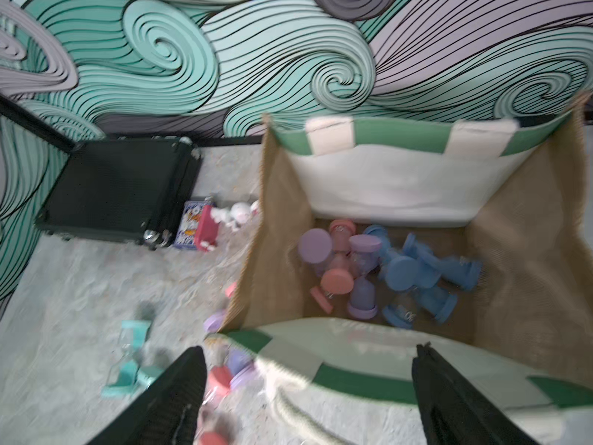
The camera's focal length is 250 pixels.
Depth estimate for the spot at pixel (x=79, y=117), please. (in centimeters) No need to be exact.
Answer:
I'd say 60 cm.
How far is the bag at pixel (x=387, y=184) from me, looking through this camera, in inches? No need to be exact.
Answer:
I'd estimate 11 in.
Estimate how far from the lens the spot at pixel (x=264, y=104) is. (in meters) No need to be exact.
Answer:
The depth is 0.50 m.
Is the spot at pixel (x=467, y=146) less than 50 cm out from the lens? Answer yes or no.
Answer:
Yes.
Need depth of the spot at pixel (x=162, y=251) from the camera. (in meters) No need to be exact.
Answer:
About 0.49 m.
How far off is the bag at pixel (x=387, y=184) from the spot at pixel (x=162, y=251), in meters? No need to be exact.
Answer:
They're about 0.43 m apart.
